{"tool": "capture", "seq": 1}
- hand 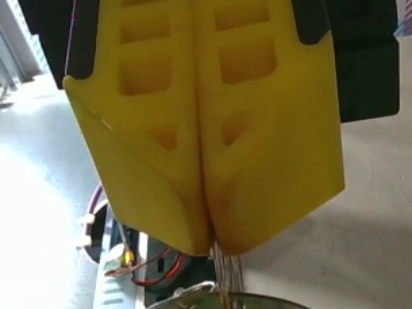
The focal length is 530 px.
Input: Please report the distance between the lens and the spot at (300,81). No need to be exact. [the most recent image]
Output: The camera is 0.09 metres from the spot at (300,81).
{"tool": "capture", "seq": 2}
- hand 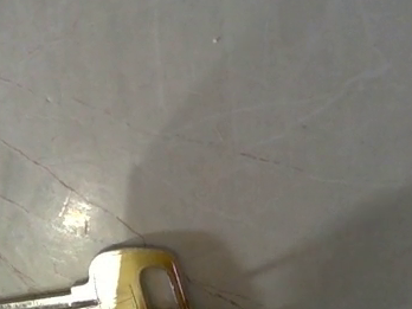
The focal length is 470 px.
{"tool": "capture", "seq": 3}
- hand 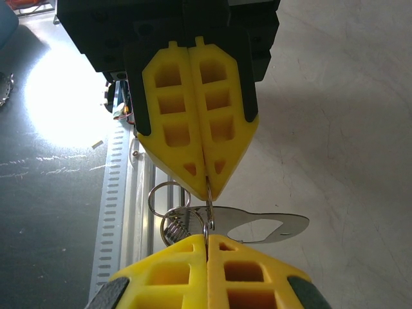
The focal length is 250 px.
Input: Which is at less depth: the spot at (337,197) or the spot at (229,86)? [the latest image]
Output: The spot at (229,86) is in front.
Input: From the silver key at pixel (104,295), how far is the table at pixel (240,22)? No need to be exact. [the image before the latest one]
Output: Roughly 0.06 metres in a straight line.
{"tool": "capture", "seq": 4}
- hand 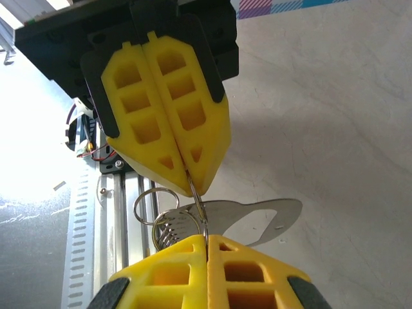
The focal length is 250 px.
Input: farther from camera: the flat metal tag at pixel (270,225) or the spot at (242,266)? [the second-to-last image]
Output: the flat metal tag at pixel (270,225)
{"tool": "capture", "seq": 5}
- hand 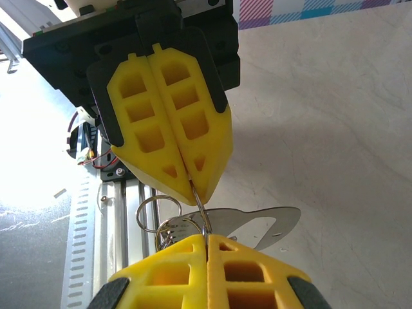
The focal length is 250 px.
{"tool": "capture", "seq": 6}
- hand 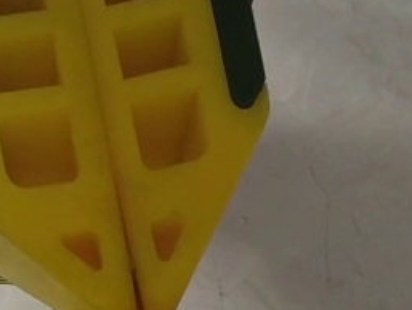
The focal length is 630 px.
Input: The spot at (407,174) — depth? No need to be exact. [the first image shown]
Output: Approximately 0.52 metres.
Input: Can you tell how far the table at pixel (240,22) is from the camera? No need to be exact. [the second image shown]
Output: Roughly 0.08 metres.
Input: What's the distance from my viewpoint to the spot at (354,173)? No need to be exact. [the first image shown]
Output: Maybe 0.54 metres.
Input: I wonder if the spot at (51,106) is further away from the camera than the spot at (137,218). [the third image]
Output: Yep
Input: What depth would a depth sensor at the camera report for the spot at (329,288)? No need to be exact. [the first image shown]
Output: It's roughly 0.45 metres from the lens.
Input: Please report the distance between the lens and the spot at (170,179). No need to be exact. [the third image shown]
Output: Roughly 0.40 metres from the viewpoint.
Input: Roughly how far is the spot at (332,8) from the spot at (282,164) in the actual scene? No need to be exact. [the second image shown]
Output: Roughly 0.03 metres in a straight line.
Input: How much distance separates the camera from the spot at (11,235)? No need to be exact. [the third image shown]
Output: 0.40 metres from the camera.
